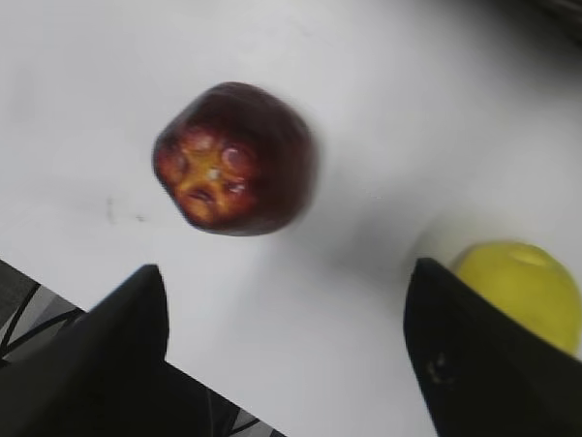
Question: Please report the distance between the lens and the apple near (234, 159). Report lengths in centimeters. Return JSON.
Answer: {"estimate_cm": 18.6}

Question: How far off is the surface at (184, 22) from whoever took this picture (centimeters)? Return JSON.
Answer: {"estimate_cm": 24.3}

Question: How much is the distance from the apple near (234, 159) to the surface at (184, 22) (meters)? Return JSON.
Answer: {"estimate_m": 0.101}

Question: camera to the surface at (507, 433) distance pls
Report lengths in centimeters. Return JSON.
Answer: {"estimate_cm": 7.5}

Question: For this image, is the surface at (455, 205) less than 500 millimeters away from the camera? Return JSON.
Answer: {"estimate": true}

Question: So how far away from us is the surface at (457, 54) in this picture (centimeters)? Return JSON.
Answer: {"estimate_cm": 22.0}

